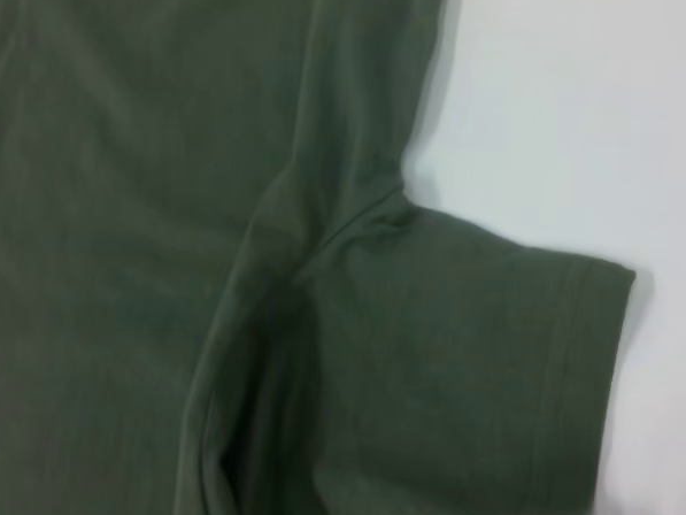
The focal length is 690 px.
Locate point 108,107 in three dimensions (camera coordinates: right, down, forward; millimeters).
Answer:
(-113, -73, 341)

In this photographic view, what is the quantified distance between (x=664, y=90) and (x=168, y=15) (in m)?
0.232

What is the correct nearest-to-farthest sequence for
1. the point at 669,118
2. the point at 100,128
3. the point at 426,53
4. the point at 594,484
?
1. the point at 594,484
2. the point at 669,118
3. the point at 426,53
4. the point at 100,128

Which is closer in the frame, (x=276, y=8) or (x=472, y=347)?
(x=472, y=347)

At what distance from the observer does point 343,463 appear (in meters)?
0.238

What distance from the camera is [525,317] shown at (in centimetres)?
23.4

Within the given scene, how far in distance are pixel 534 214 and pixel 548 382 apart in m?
0.060

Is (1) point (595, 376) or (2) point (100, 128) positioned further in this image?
(2) point (100, 128)

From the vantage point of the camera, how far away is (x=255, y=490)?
0.241 metres

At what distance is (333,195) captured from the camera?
26.8 cm

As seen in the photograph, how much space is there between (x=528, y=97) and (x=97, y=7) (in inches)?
9.26

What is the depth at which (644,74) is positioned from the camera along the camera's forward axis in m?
0.253

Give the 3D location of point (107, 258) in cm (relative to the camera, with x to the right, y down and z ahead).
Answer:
(-10.3, 0.0, 30.7)

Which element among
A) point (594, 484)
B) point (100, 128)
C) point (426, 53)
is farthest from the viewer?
point (100, 128)

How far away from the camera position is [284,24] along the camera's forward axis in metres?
0.320

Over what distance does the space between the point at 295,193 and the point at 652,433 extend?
14.8cm

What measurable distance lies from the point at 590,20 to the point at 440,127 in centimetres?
6.8

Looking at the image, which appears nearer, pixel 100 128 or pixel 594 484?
pixel 594 484

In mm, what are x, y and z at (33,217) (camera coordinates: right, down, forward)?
(-146, -19, 332)

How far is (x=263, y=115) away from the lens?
0.305 m

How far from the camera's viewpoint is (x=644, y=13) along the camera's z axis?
0.857 feet

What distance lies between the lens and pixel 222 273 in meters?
0.281

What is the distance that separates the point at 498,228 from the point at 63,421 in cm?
18.9
